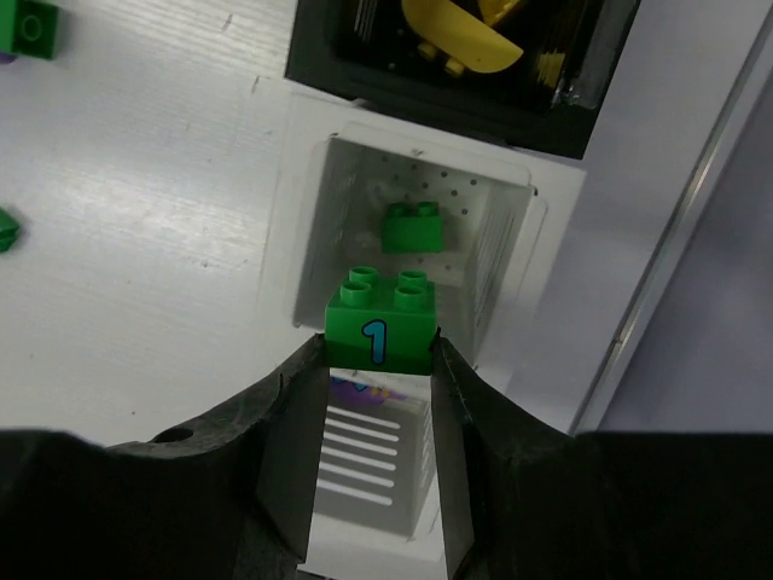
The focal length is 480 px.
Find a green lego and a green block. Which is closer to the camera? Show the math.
Green lego: pixel (28, 23), depth: about 26.5 cm
Green block: pixel (379, 319), depth: about 13.4 cm
Compare the depths: 13.4 < 26.5
Answer: green block
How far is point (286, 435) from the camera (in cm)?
9.1
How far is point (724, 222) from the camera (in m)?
0.289
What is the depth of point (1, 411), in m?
0.371
